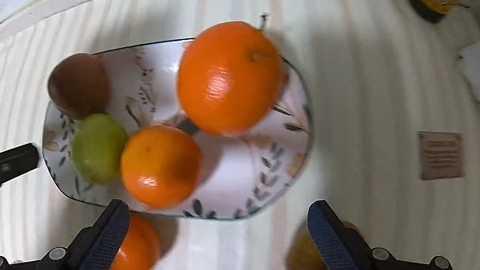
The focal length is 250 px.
To put the large orange located at column 229, row 77 on the opposite side of the brownish-red apple located at column 79, row 85 in the camera's view, should it be moved left or right?
1: left
2: right
1
If a cursor that belongs on the brownish-red apple located at column 79, row 85 sat on the large orange located at column 229, row 77 instead, which way would it be off, right or left?
1: right
2: left
1
